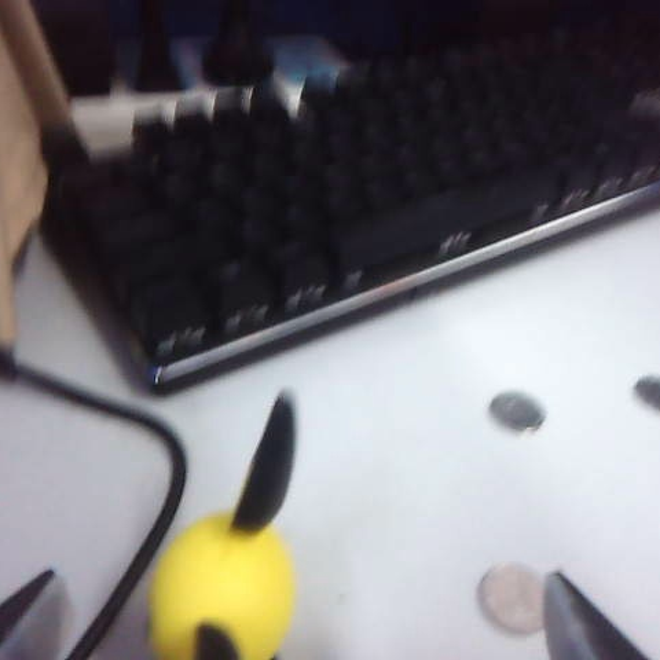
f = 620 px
Where does the coin at (510, 587) sit, left or right, with respect to the gripper?
right
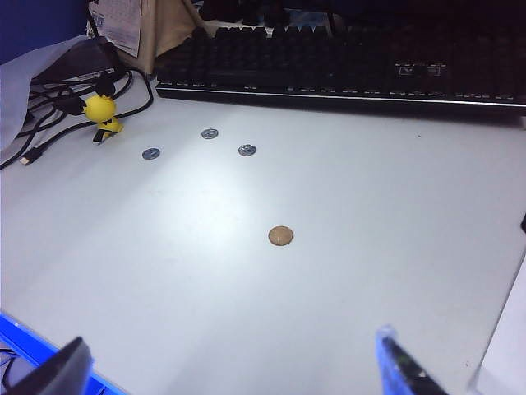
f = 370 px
Where does the brass coin sit, left or right, with respect to the gripper?
right
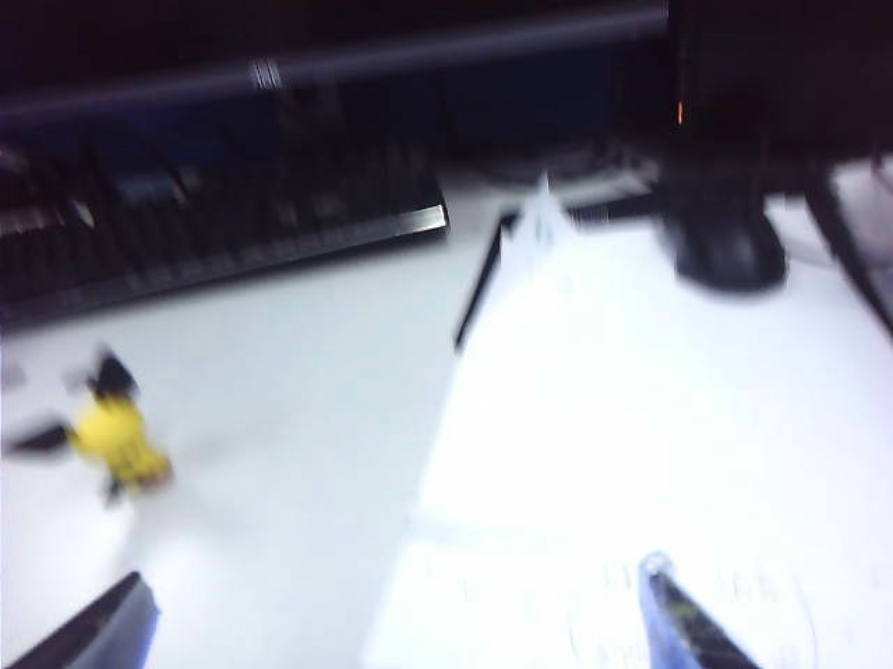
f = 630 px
Where does the black mouse sit, left or right, with respect to the gripper?
right
